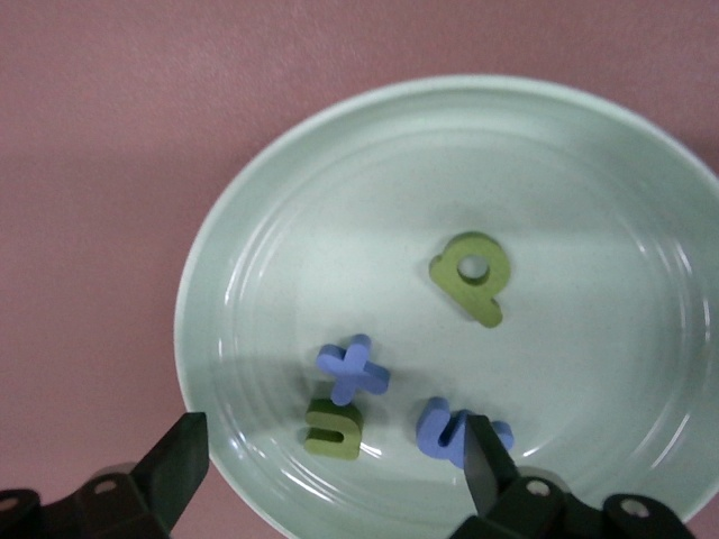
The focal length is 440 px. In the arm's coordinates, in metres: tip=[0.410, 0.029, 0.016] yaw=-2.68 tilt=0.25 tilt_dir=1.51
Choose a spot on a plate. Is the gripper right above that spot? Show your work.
Plate: pixel (312, 252)
Where the gripper would land: (342, 414)
Offset right in the picture ≈ -0.010 m
Offset up in the picture ≈ 0.067 m
Picture right, in the arm's axes = (cos(yaw), sin(yaw)) = (cos(-2.68), sin(-2.68)) = (-0.895, -0.445)
Picture up, in the arm's axes = (-sin(yaw), cos(yaw)) = (0.445, -0.895)
Move = offset right × picture right + offset up × picture up = -0.010 × (-0.895, -0.445) + 0.067 × (0.445, -0.895) = (0.039, -0.056) m
Goal = tip + move = (0.410, 0.029) + (0.039, -0.056) = (0.449, -0.027) m
Length of the move = √(0.039² + (-0.056)²) = 0.068 m
Lined up (within 0.02 m)? 0.068 ≥ 0.02, so no
